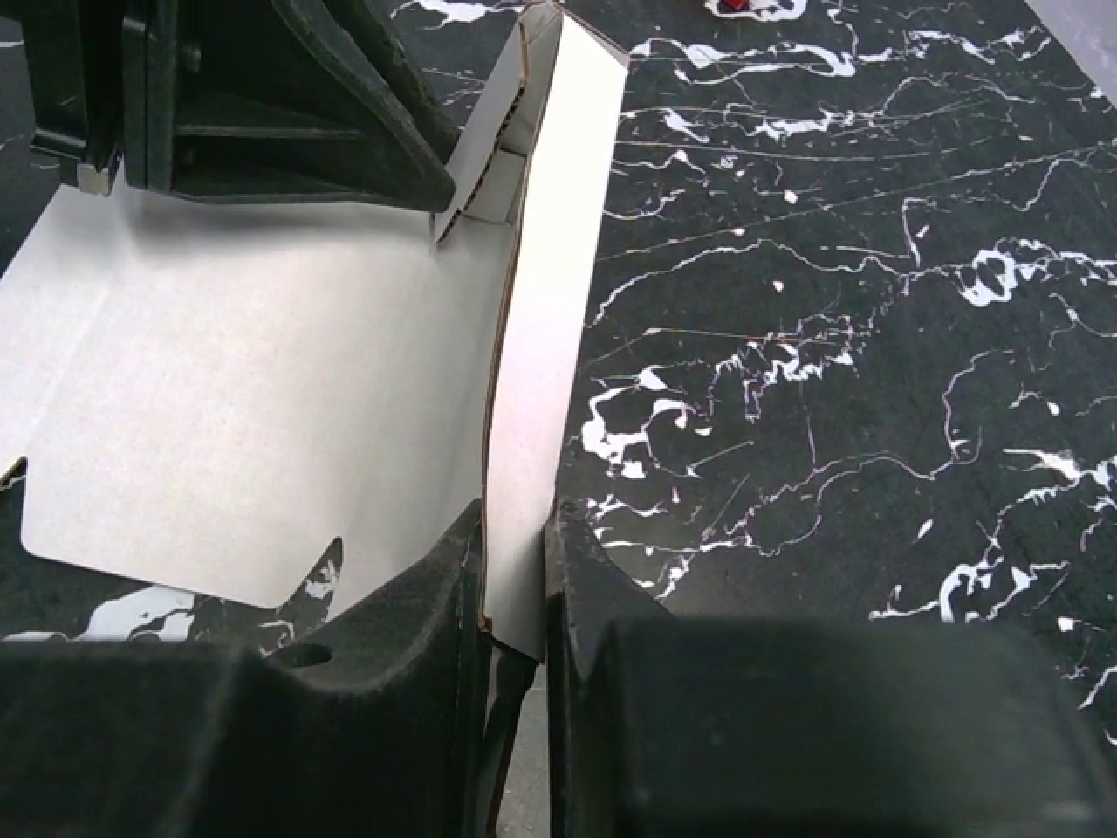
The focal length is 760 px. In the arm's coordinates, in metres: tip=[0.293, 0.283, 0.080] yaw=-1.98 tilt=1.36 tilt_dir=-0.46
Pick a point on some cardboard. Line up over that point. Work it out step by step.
Cardboard: pixel (260, 376)
Going straight down, the gripper lands at: (518, 516)
Error right in the picture ≈ -0.062 m
Error up in the picture ≈ 0.058 m
Picture right, in the arm's axes = (cos(yaw), sin(yaw)) = (cos(-1.98), sin(-1.98)) = (-0.398, -0.917)
Picture up, in the arm's axes = (-sin(yaw), cos(yaw)) = (0.917, -0.398)
Move = error right × picture right + error up × picture up = -0.062 × (-0.398, -0.917) + 0.058 × (0.917, -0.398) = (0.078, 0.034) m
Goal = tip + move = (0.293, 0.283) + (0.078, 0.034) = (0.371, 0.317) m
Distance to move = √(0.078² + 0.034²) = 0.085 m
Lined up to begin with (within 0.02 m)? 0.085 ≥ 0.02, so no
